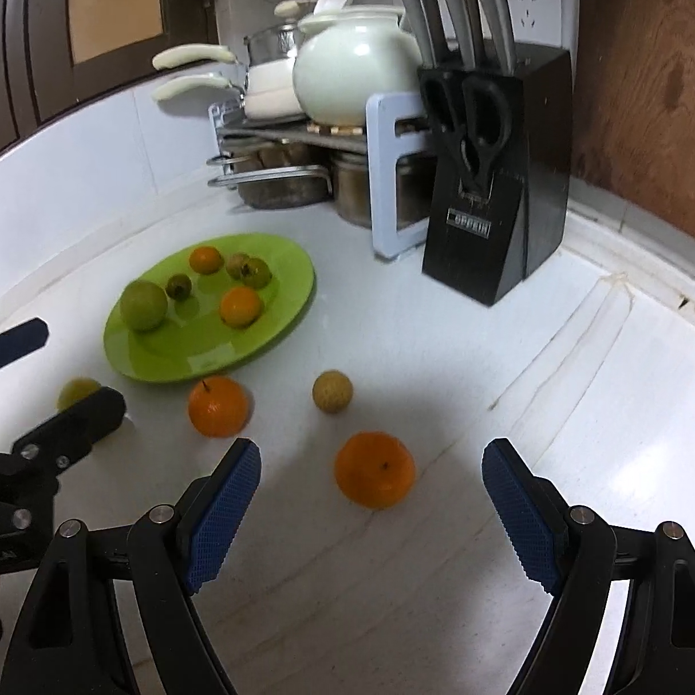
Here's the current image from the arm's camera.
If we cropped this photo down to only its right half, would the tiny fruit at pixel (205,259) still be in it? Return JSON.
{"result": "no"}
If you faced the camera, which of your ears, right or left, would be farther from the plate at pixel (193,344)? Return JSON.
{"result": "left"}
